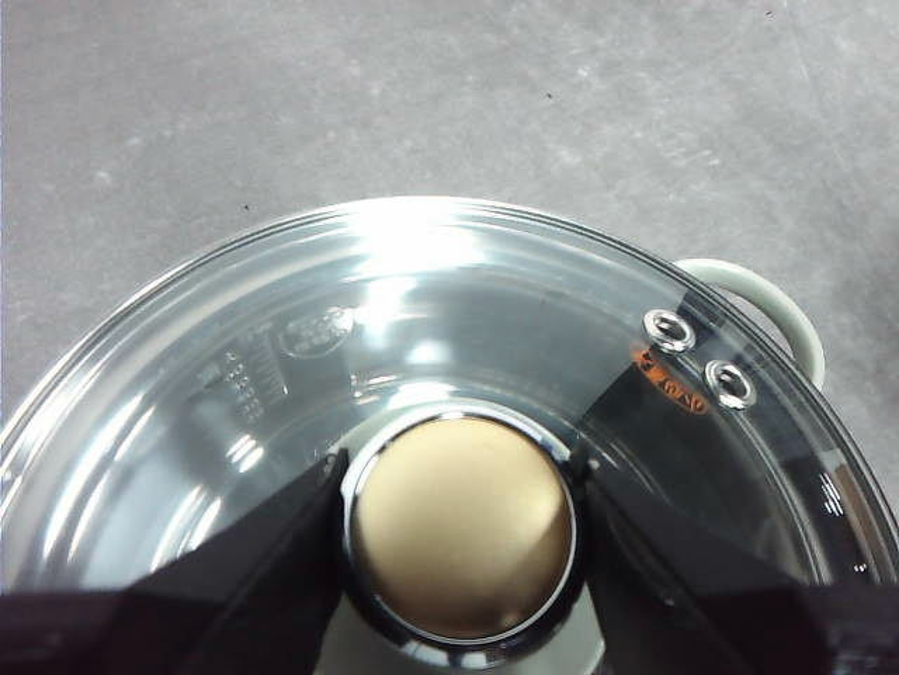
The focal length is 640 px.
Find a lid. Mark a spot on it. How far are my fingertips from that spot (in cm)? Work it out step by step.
Where the fingertips would meet: pixel (459, 467), depth ≈ 13.3 cm
Lid: pixel (335, 317), depth ≈ 21.4 cm
Forward = object depth - fingertip depth = 21.4 - 13.3 = 8.1 cm
Right of the fingertips ≈ -4.2 cm
Down from the fingertips ≈ -3.4 cm
Straight-line distance = √(forward² + right² + down²) = √(8.1² + (-4.2)² + (-3.4)²) = 9.7 cm
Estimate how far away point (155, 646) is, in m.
0.06
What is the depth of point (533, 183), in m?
0.41
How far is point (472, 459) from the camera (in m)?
0.10
